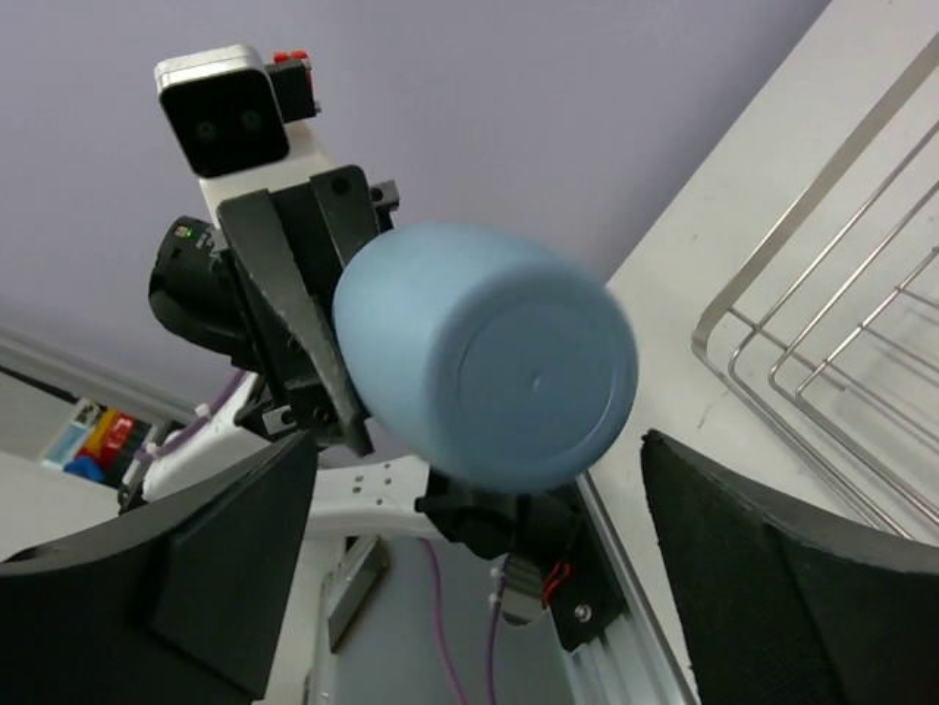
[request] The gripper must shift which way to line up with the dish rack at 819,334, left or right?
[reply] right
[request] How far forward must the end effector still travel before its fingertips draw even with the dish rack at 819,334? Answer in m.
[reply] roughly 0.197 meters
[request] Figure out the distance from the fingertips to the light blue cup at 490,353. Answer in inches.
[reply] roughly 1.9 inches
